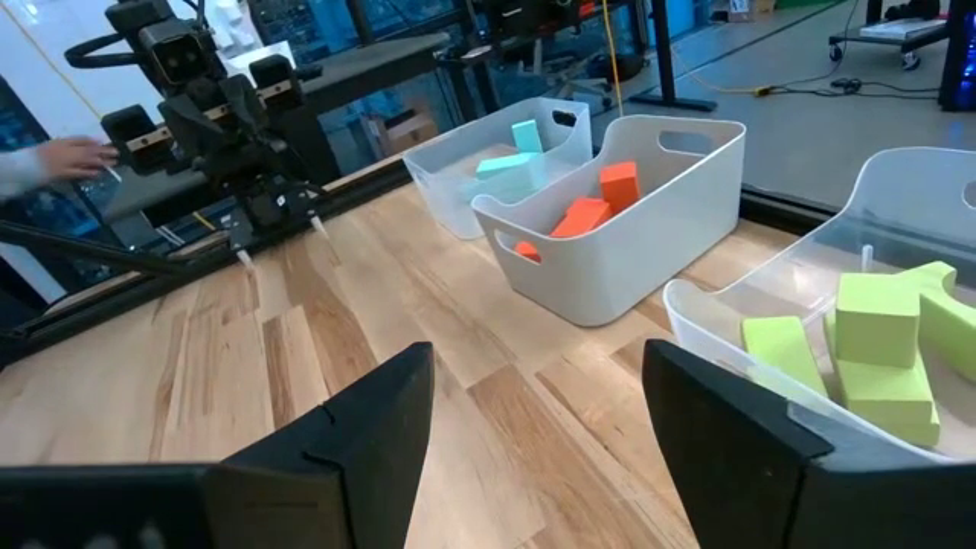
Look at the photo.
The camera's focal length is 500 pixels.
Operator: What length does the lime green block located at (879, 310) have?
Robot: Probably 4.1 centimeters.
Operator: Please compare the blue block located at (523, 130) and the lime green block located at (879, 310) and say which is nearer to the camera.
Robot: The lime green block is in front.
